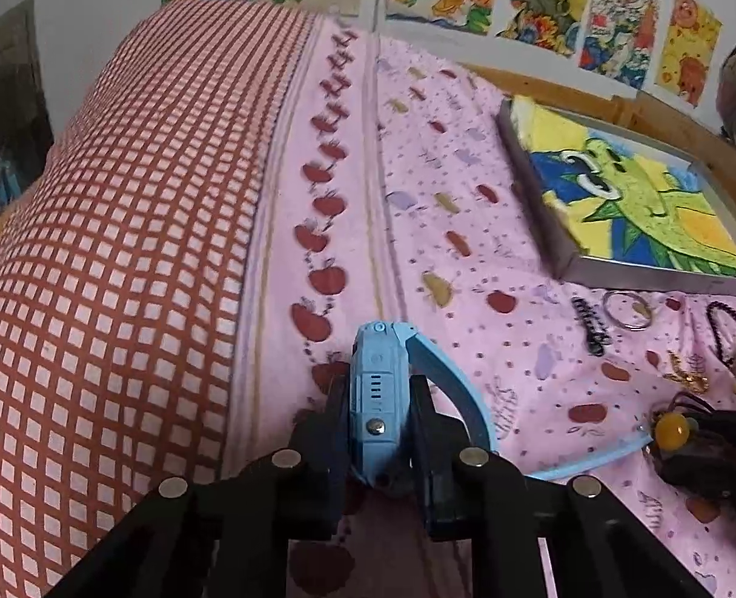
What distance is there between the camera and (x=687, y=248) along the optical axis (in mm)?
292

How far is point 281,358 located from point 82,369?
76mm

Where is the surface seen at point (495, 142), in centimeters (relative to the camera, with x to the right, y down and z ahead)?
(12.6, -15.4, 33.1)

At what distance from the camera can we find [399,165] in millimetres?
249

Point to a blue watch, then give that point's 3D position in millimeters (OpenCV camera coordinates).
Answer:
(378, 397), at (3, 28, 104)

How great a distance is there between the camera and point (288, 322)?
0.149 meters

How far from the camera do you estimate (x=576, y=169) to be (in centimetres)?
35.3

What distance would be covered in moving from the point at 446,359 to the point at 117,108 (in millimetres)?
230

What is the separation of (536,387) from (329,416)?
10.5 centimetres

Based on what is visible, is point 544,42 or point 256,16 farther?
point 544,42

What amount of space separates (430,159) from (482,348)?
0.559ft

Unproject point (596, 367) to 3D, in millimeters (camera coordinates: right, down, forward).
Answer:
(128, 39, 179)

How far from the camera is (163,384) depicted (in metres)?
0.109

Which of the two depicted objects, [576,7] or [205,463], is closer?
[205,463]

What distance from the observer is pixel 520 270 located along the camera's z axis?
0.221 meters

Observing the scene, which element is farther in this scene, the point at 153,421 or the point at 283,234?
the point at 283,234

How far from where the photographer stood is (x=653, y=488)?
0.107 meters

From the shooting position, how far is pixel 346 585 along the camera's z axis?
0.285 ft
